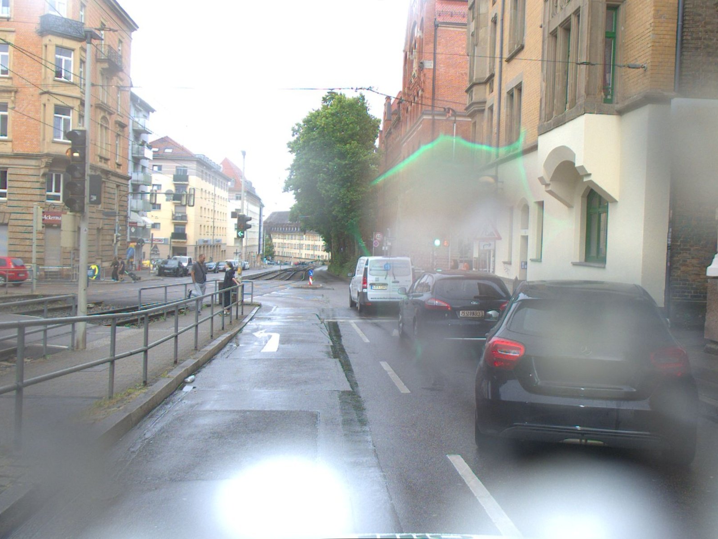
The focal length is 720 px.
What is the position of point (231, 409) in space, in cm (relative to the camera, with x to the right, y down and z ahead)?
(-137, 144, 784)

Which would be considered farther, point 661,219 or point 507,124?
point 507,124

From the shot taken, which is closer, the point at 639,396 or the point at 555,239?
the point at 639,396

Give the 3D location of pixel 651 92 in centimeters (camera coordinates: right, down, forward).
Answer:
(600, -346, 1467)

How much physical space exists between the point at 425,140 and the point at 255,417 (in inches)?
1853

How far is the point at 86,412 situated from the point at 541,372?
14.6ft

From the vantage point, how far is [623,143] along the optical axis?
1604 centimetres

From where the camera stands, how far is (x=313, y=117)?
7979 centimetres

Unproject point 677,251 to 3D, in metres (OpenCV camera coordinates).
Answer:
(6.65, -0.37, 14.96)

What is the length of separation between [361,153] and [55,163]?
37.5m

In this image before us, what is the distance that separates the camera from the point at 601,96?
1606 centimetres

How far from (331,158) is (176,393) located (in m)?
70.9

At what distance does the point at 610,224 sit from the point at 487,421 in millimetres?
12212

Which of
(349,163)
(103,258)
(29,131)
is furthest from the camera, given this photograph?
(349,163)

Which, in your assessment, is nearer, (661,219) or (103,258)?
(661,219)

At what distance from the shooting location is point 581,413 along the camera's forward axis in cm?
540

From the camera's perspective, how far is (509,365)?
5667 millimetres

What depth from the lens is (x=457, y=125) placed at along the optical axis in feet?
174

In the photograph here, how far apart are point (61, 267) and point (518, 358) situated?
4391 centimetres

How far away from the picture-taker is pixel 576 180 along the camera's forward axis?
1901 centimetres

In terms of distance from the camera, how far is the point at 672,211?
1488 cm

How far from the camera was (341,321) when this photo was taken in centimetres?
2032

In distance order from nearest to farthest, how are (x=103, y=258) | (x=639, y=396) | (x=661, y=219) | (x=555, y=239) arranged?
1. (x=639, y=396)
2. (x=661, y=219)
3. (x=555, y=239)
4. (x=103, y=258)
